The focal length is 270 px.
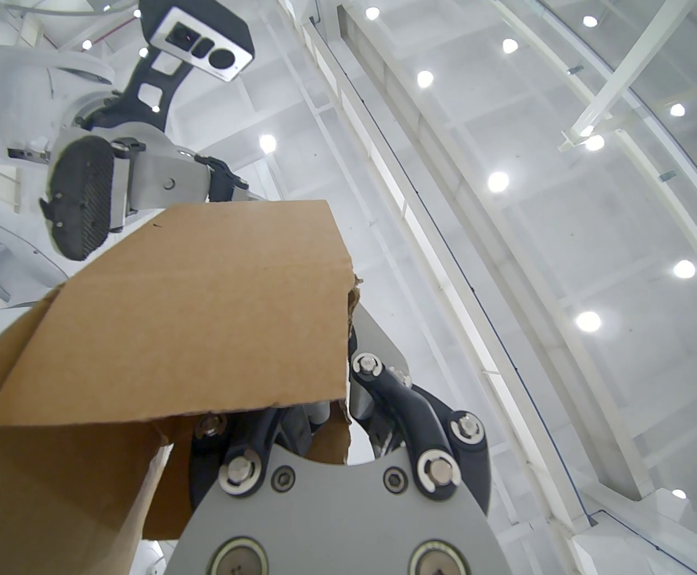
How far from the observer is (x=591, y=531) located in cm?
254.8

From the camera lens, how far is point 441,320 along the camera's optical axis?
3827 millimetres

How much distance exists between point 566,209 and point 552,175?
0.496 m

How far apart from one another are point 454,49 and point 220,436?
5.679 meters

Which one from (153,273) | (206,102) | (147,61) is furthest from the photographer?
(206,102)

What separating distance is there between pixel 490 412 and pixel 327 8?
7.077 metres

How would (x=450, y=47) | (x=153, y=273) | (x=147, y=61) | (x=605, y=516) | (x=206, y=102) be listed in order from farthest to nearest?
(x=206, y=102) → (x=450, y=47) → (x=605, y=516) → (x=147, y=61) → (x=153, y=273)

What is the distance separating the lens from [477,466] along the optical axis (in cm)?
6.4

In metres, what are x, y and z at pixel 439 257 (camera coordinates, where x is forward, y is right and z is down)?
(3.463, 1.176, -0.388)

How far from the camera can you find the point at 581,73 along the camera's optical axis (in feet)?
10.765

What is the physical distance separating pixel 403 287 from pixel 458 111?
2.679 metres

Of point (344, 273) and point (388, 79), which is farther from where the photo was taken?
point (388, 79)

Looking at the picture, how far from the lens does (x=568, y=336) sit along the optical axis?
9.823 ft

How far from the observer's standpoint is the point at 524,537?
3000mm

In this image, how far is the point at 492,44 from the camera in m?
3.913

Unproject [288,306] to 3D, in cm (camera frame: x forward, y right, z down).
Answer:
(6.1, -1.4, 0.4)

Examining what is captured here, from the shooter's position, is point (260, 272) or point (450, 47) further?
point (450, 47)

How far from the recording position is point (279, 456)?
0.203 ft

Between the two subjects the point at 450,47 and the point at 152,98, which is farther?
the point at 450,47

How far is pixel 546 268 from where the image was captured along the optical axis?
3329 millimetres

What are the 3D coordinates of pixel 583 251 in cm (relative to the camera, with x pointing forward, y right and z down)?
(328.1, 294.9, -45.8)

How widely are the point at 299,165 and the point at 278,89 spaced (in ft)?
5.383

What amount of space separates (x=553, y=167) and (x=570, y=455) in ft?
12.296
